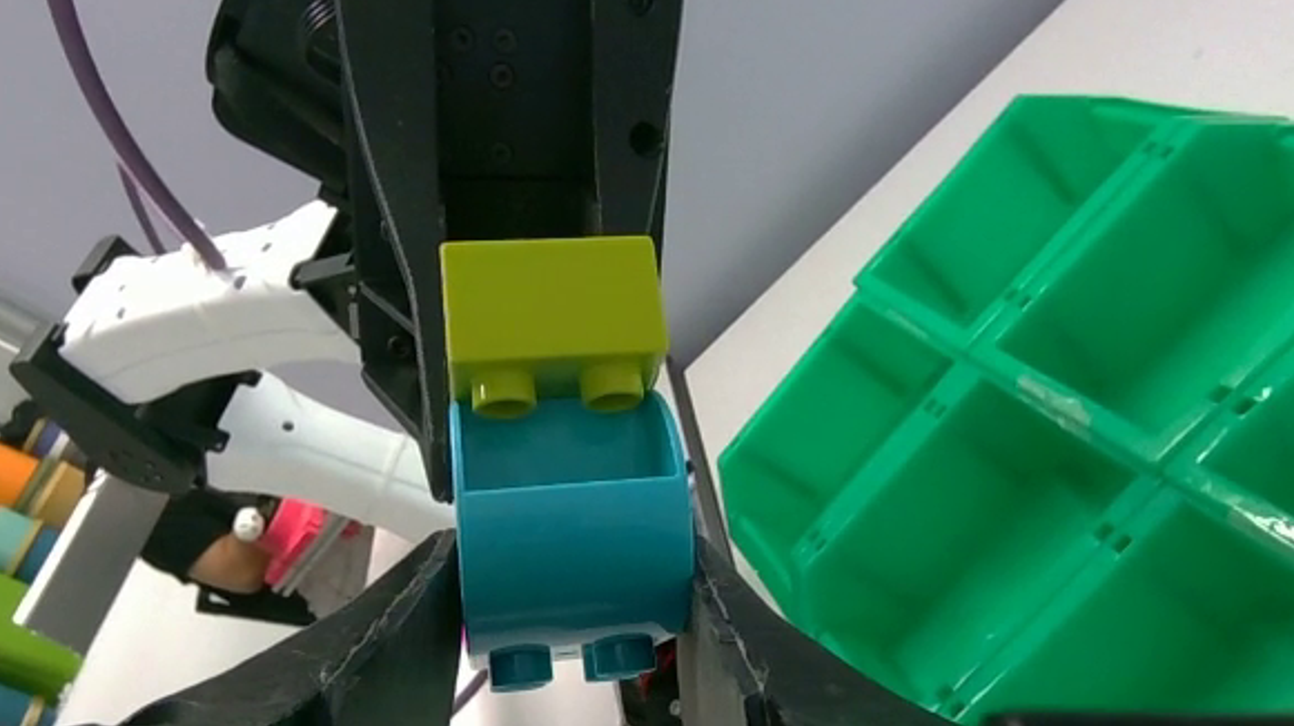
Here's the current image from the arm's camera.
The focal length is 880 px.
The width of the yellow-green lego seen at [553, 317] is 32 mm.
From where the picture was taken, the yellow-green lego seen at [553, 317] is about 125 mm away.
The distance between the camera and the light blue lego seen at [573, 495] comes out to 124 mm.
